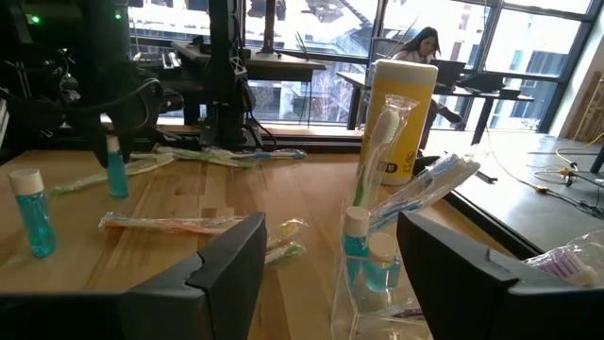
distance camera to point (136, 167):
51 centimetres
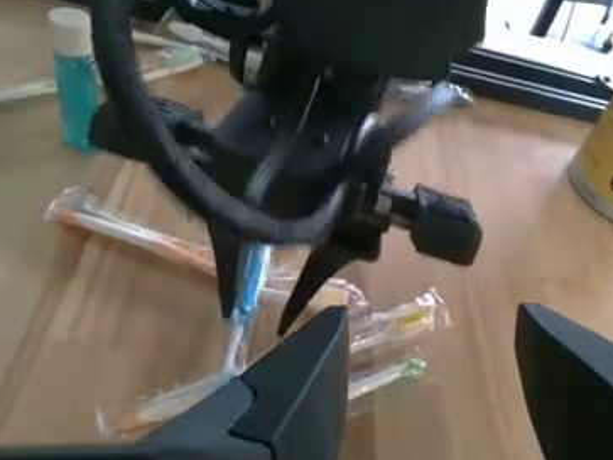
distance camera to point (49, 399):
28 centimetres
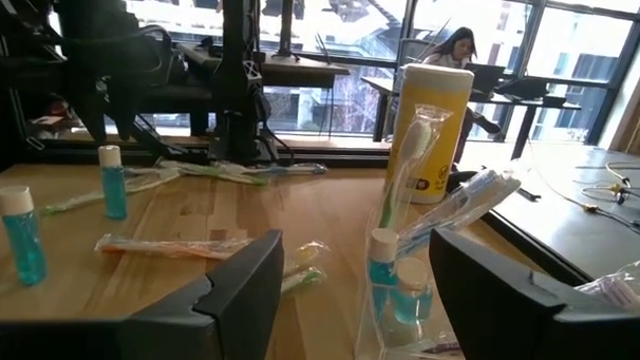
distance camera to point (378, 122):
266 centimetres
